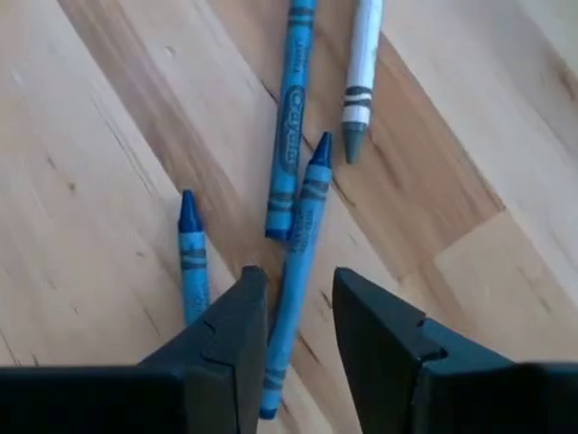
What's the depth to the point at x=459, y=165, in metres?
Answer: 0.133 metres
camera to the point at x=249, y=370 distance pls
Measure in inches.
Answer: 2.8 inches
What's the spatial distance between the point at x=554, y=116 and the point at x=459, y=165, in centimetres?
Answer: 3.6 centimetres
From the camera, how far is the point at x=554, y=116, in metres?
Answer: 0.134 metres
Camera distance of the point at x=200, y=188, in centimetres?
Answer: 13.2 centimetres
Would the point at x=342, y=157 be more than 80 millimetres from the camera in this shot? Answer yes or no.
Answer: yes
